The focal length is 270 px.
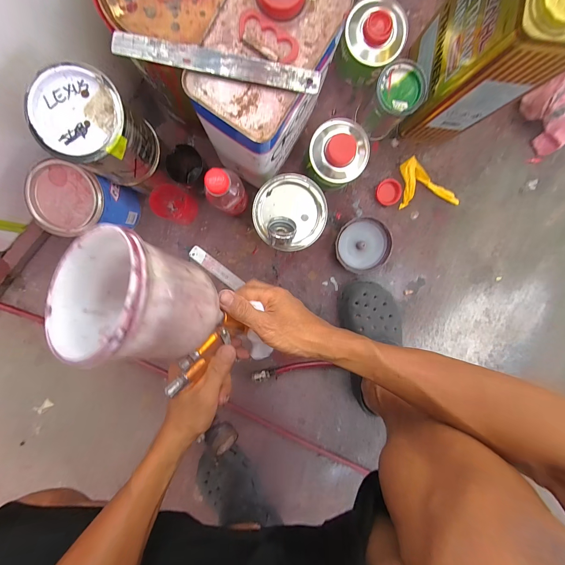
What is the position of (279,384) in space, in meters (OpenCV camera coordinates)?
(-0.009, 0.216, 0.569)

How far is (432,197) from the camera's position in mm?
554

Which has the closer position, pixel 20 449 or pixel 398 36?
pixel 398 36

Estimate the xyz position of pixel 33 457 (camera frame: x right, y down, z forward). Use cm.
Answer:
(-54.1, 37.9, 55.7)

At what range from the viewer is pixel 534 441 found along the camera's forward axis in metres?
0.217

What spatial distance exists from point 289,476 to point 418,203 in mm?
659

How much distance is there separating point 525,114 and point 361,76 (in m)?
0.332

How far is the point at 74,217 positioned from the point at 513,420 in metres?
0.554

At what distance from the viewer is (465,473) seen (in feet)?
0.630

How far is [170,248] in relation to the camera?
0.526 m

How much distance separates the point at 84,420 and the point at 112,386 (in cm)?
9.1

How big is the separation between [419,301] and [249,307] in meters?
0.410

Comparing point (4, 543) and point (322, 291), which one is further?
point (322, 291)

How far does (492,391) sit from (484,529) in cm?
11.7

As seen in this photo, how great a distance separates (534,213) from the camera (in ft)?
1.884

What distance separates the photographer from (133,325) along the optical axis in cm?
16.5

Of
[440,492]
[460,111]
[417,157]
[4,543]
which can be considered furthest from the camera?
[417,157]

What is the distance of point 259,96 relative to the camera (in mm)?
271

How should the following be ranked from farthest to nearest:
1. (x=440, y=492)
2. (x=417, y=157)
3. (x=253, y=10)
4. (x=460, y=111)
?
(x=417, y=157), (x=460, y=111), (x=253, y=10), (x=440, y=492)

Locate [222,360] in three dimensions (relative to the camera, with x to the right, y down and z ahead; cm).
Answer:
(-7.2, 9.2, 31.5)

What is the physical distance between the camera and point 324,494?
60.6cm

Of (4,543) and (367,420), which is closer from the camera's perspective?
(4,543)

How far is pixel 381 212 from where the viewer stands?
547 millimetres
